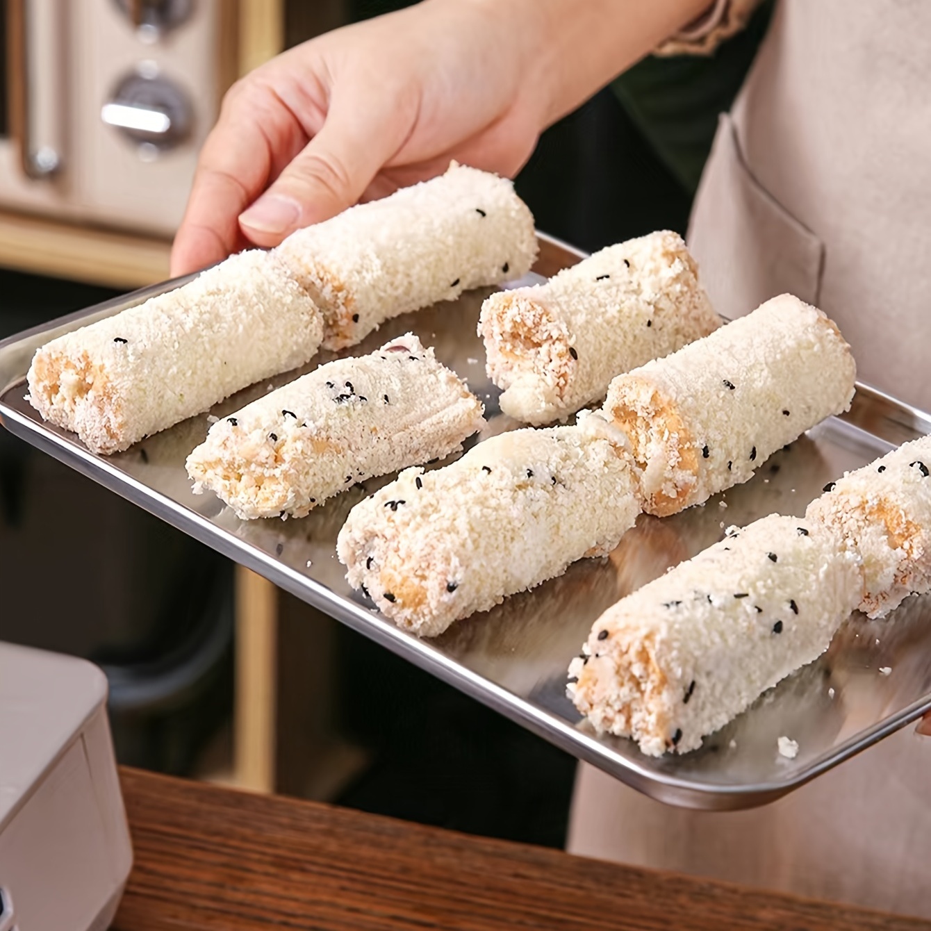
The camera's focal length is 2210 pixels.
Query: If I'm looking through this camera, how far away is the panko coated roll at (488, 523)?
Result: 57.9 cm
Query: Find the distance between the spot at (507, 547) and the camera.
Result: 57.7 cm
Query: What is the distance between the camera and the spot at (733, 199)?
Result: 80.2 cm
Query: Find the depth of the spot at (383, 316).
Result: 68.2 cm
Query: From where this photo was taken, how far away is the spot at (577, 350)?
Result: 64.3 cm
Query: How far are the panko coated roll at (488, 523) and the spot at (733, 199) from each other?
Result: 26.6 cm
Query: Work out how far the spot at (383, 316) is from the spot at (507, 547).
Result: 13.0 cm
